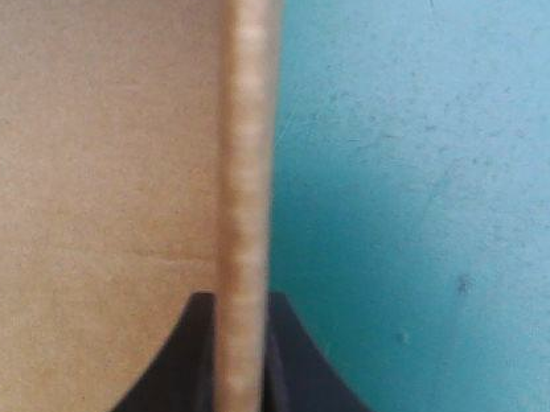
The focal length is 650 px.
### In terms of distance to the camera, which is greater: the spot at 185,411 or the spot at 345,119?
The spot at 345,119 is the farther one.

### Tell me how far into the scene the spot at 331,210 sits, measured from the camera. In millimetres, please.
Around 333 mm.

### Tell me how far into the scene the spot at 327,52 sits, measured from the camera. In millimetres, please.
It's about 342 mm away.

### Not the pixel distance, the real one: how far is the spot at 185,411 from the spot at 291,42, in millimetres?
289 mm

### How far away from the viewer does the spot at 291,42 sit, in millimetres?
Its depth is about 347 mm.

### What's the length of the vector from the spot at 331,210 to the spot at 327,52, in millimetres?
Close to 84 mm.

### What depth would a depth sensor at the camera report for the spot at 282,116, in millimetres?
I'd estimate 344 mm.

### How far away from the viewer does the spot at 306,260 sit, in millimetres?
About 333 mm from the camera.

